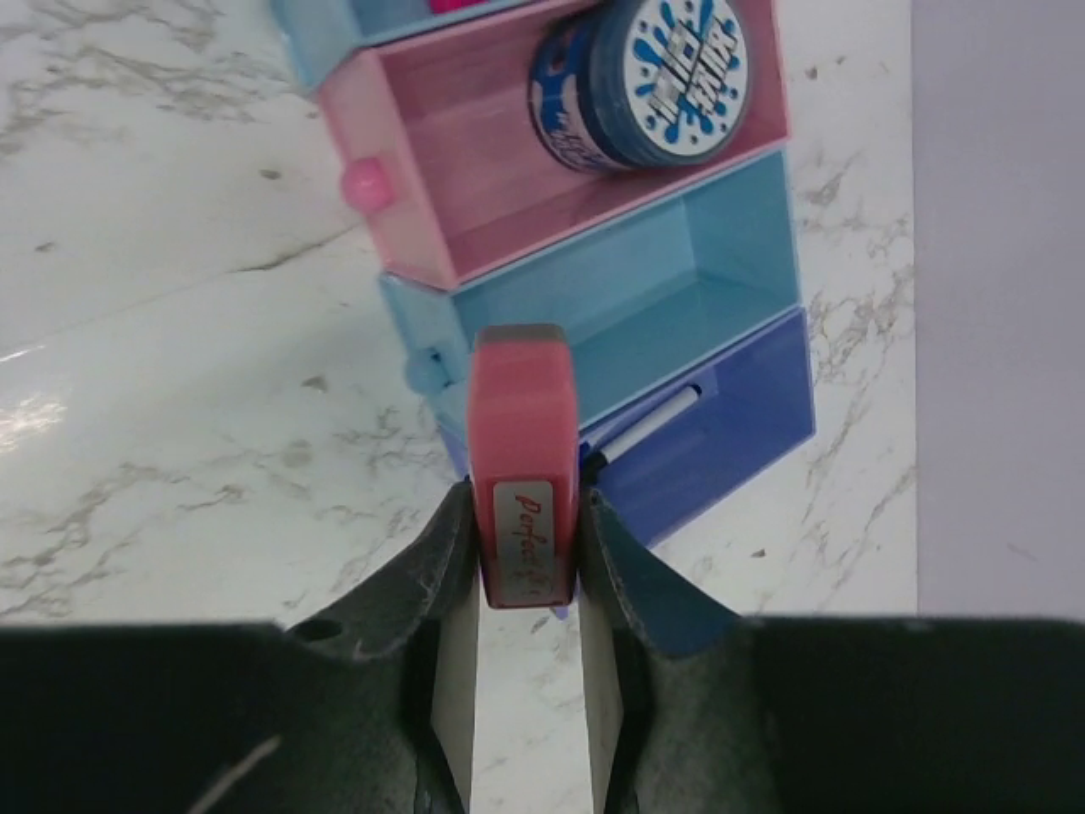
Query: After a top-bottom mirror of this image, would the part of the light-blue rectangular plastic bin at 326,33 sit in the right or left half?
(A) right (B) left
Result: B
Query: If only the left half of the picture were blacked out, would the light-blue rectangular plastic bin at 326,33 be mostly blacked out too?
(A) yes (B) no
Result: A
